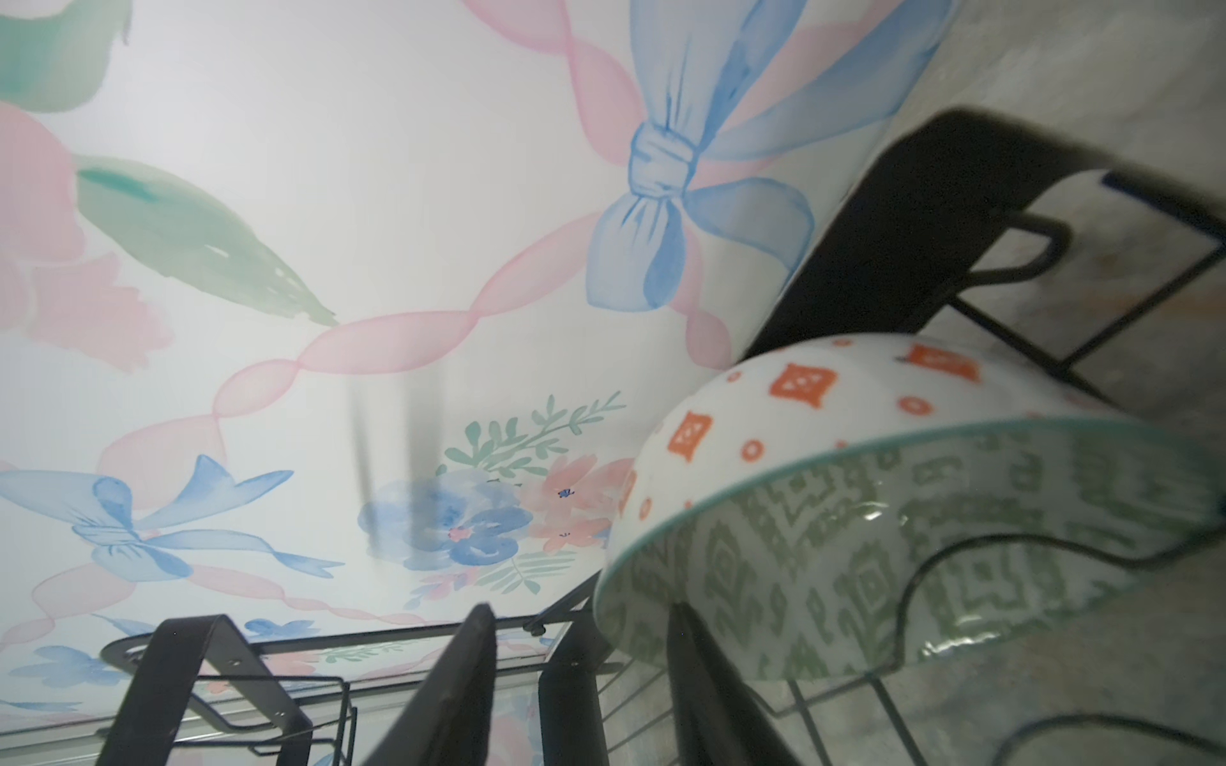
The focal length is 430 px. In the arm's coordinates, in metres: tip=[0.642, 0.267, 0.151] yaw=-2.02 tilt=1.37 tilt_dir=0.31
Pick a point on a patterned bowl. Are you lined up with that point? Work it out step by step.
Patterned bowl: pixel (904, 419)
Where the gripper would land, going straight down: (923, 604)
Error right in the image ~ 0.057 m (measured parallel to the ground, though from here the point appears left of the landing spot)
Error up in the image ~ 0.033 m
Image right, in the arm's axes = (cos(yaw), sin(yaw)) = (cos(-2.02), sin(-2.02)) = (-0.434, -0.901)
Image up, in the arm's axes = (-sin(yaw), cos(yaw)) = (0.901, -0.434)
Move = error right * image right + error up * image up = 0.057 * (-0.434, -0.901) + 0.033 * (0.901, -0.434) = (0.005, -0.066) m
Goal = tip + move = (0.642, 0.267) + (0.005, -0.066) = (0.647, 0.201) m
Length of the move = sqrt(0.005**2 + (-0.066)**2) = 0.066 m
Lined up (within 0.02 m)? 0.066 >= 0.02, so no
